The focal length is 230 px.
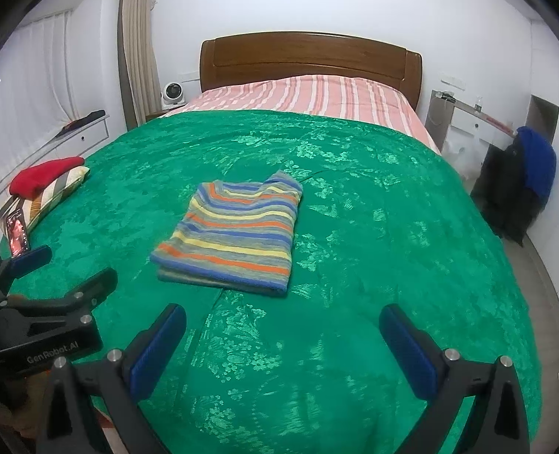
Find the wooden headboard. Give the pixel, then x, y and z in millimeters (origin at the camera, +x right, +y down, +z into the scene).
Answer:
(307,60), at (208, -1295, 1414)

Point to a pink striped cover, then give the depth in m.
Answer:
(307, 97), 1.283 m

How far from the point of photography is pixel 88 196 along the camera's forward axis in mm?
481

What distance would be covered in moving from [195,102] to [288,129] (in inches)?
40.19

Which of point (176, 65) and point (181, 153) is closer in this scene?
point (181, 153)

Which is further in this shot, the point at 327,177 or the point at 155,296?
the point at 327,177

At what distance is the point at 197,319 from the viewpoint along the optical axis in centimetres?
25.6

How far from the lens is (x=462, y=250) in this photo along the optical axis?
0.346 metres

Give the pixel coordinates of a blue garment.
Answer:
[538,162]

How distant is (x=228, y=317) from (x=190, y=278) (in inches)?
3.09

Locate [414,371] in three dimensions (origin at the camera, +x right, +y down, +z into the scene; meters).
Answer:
(0.058, 0.061, 0.070)

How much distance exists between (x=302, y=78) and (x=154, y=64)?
1.595m

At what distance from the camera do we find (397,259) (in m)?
0.337

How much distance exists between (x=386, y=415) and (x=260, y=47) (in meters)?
2.095

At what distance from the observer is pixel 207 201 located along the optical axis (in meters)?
0.421

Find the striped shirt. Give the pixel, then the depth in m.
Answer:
(237, 232), 0.349 m

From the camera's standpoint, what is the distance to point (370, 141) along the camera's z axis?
0.771m

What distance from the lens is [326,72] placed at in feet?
4.708

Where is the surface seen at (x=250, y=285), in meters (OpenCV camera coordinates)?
(-0.037, 0.074, 0.284)

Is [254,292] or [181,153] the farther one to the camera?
[181,153]

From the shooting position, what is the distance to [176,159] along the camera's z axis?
610 millimetres
